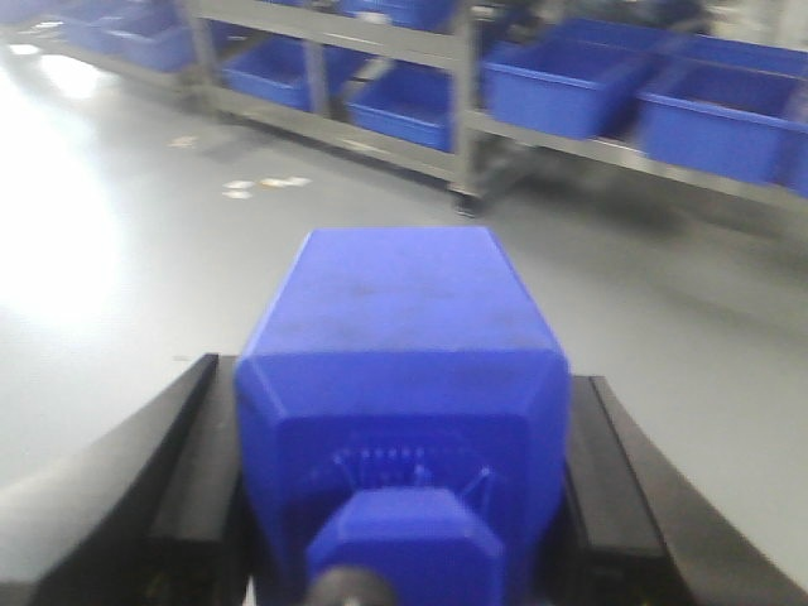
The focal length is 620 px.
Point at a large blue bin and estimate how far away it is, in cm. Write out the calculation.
Location: (402, 365)
Opposite edges: (239, 415), (567, 415)
Size in pixels = 567 − 239 = 328 px
Real size ≈ 4.6 cm
Depth = focal length × real size ÷ size in pixels = 620 × 4.6 ÷ 328 = 8.7 cm
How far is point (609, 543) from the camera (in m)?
0.077
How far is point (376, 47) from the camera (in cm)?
212.0
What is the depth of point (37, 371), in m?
1.580
